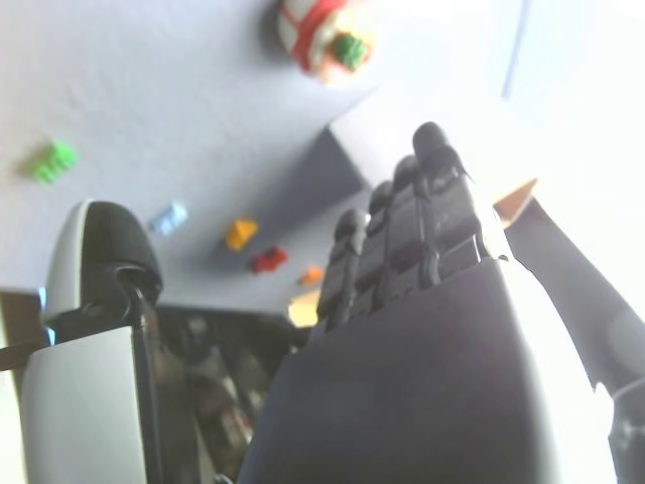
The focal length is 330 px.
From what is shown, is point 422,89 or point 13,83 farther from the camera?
point 422,89

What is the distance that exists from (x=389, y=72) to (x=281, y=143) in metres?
0.131

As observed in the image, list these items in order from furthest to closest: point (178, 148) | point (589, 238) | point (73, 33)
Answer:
point (589, 238), point (178, 148), point (73, 33)

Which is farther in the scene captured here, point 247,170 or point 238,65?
point 247,170

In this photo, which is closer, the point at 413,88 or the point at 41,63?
the point at 41,63

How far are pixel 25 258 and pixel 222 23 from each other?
0.897 feet

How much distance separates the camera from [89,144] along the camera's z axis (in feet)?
0.794

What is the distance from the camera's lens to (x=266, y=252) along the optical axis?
0.531m

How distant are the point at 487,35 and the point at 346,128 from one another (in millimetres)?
196

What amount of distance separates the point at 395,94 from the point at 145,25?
0.223 m

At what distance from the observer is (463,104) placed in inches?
12.41

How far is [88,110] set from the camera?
0.222m

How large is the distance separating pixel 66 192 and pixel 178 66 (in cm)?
14.0

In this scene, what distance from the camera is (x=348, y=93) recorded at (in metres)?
0.330

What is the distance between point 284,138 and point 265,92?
0.060 m

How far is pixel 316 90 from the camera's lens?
0.307 metres

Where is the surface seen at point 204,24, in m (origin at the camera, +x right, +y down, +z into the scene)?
(-0.093, -0.153, 0.216)

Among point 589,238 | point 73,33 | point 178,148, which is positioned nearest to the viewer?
point 73,33

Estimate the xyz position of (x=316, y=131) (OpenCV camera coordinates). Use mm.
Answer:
(-30, -134, 353)

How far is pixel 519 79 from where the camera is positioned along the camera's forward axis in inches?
17.87

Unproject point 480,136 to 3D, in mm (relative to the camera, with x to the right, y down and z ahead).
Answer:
(123, -110, 302)

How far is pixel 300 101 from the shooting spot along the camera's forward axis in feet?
1.014

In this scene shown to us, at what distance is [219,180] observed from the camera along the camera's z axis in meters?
0.342
